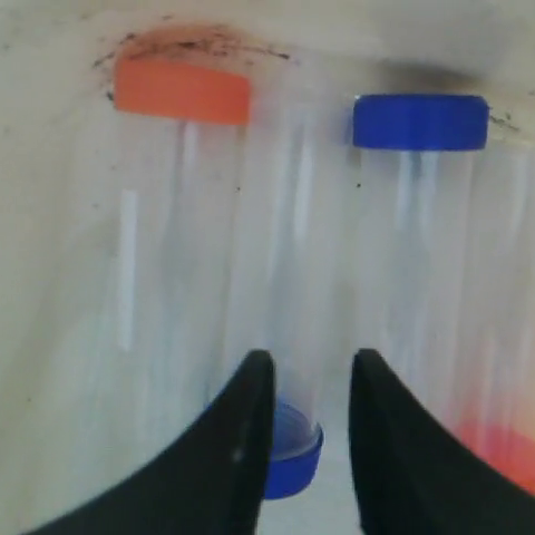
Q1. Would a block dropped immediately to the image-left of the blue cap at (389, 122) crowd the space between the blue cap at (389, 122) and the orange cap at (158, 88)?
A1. Yes

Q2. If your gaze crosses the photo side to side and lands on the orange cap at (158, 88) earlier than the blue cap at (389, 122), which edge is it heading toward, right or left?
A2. Right

